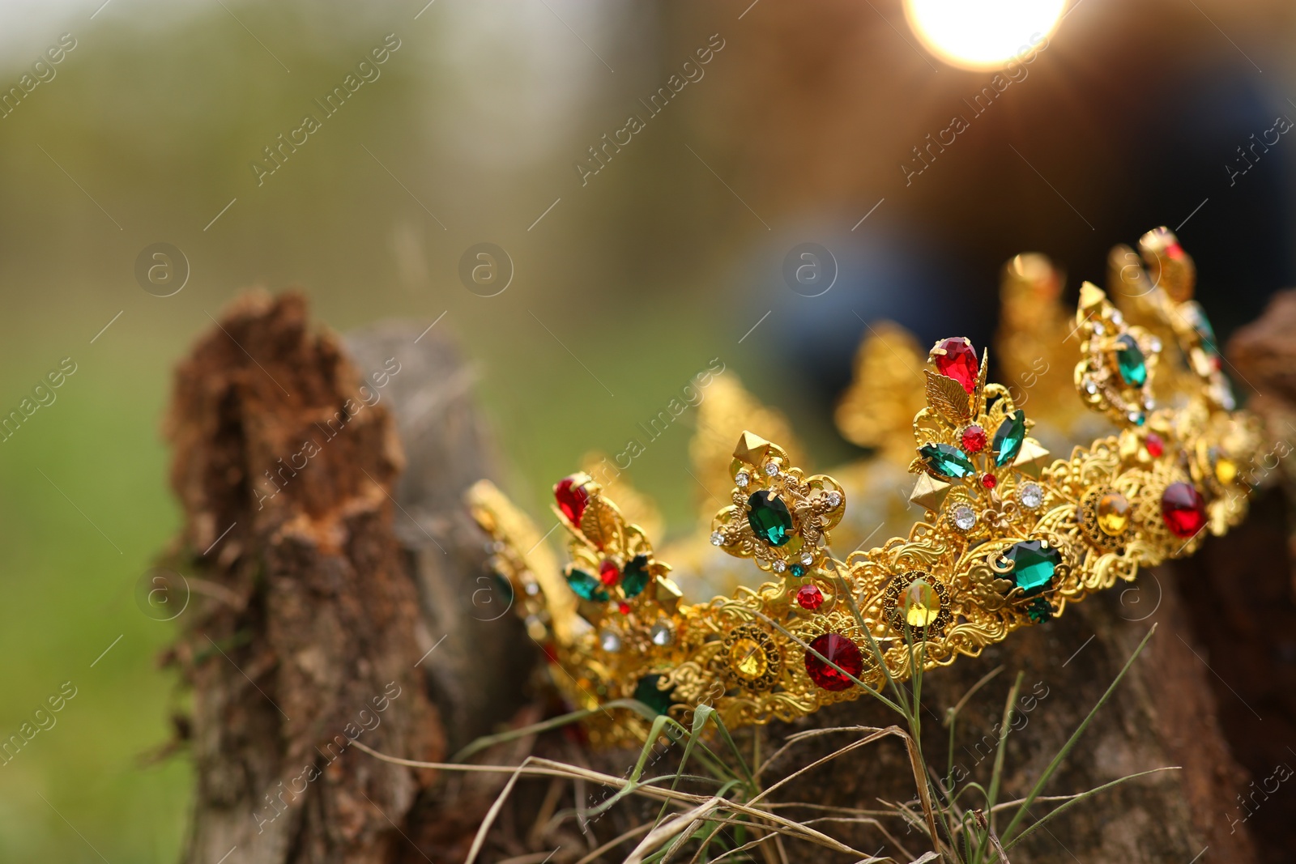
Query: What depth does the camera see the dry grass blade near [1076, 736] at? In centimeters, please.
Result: 19.5 cm.
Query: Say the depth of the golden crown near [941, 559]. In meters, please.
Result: 0.223 m.
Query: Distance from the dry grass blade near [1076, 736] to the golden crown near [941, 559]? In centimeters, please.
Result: 4.5 cm.
